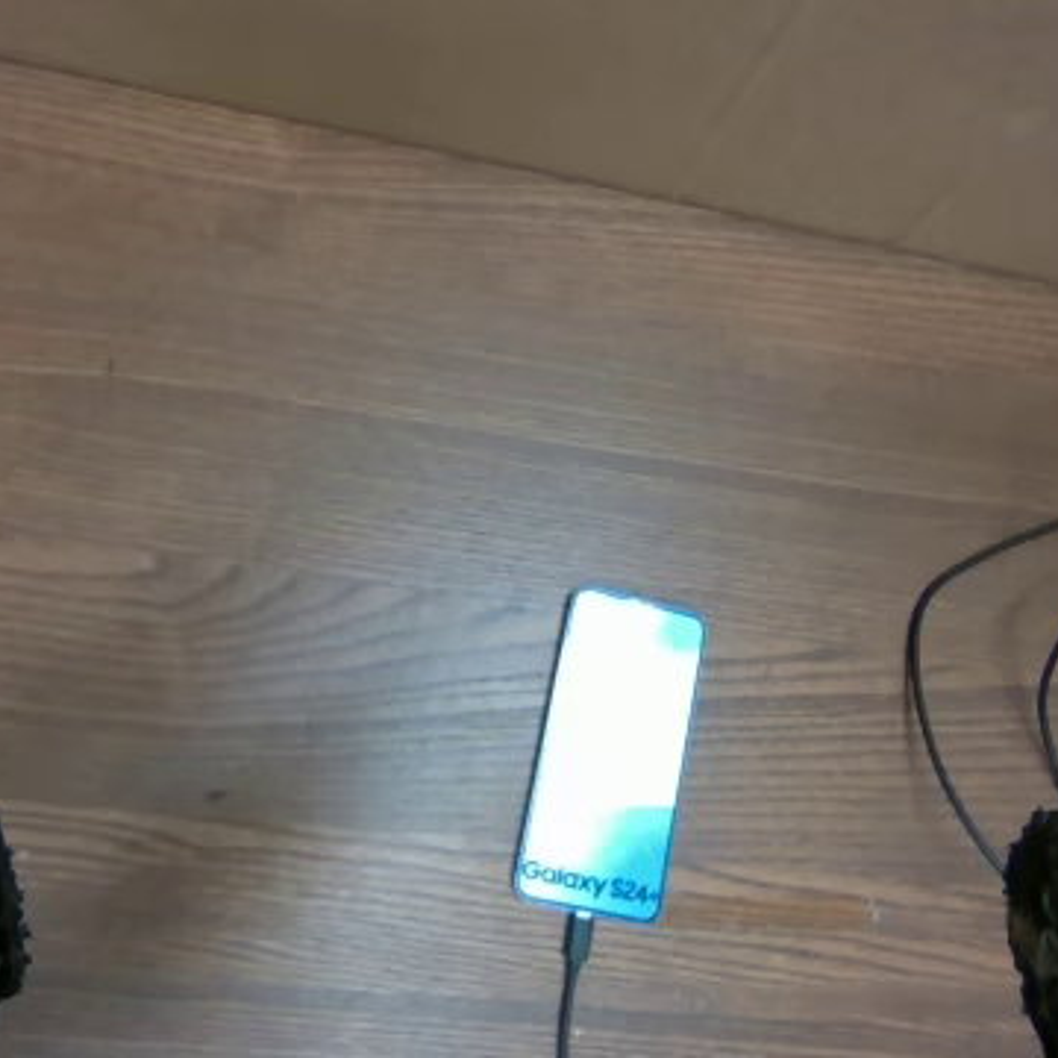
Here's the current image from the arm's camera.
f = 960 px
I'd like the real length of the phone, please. 6.2 inches
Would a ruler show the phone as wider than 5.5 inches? no
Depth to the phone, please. 19.3 inches
